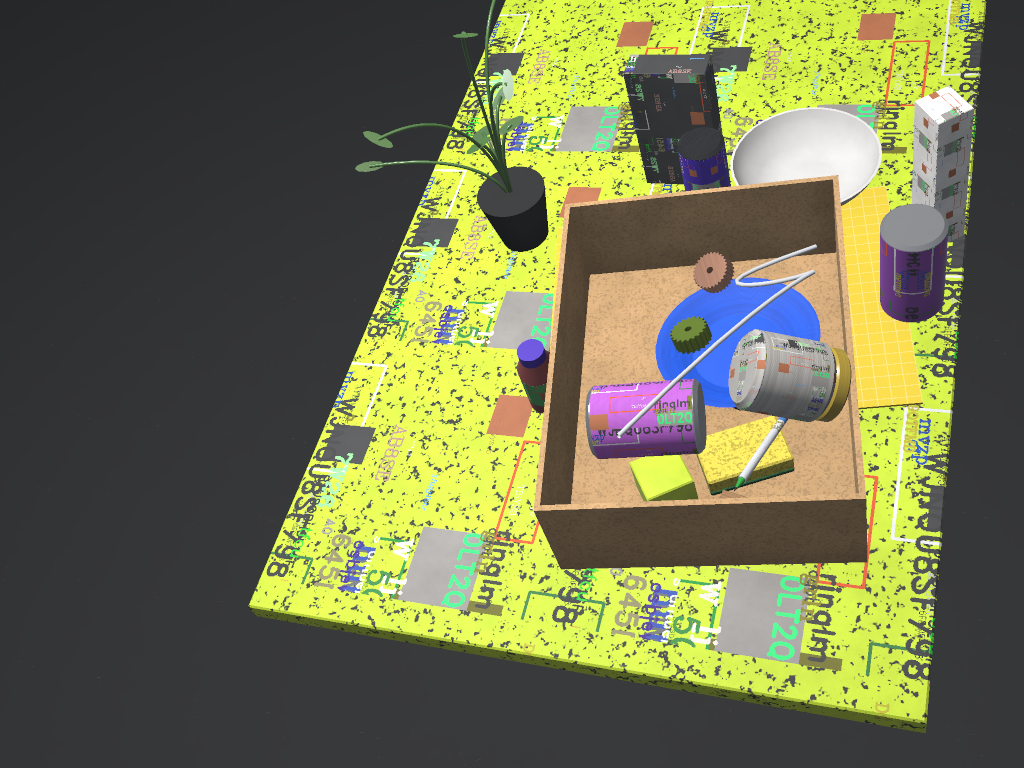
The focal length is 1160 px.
is the spot at (592, 517) nearer to camera compared to the box at pixel (669, 107)
Return a boolean.
True

Need depth of the jar at pixel (789, 377) from the camera. Give it in cm.
106

Can you see whether the pen at pixel (760, 452) or the spot at (824, 113) is farther from the camera?
spot at (824, 113)

whats closer to the camera the gear at pixel (713, 272) or the spot at (680, 439)
spot at (680, 439)

Distance from the gear at pixel (713, 272) to the jar at pixel (789, 377)? Give it in cm.
25

Camera-to-spot at (317, 483) range? Give it in cm.
133

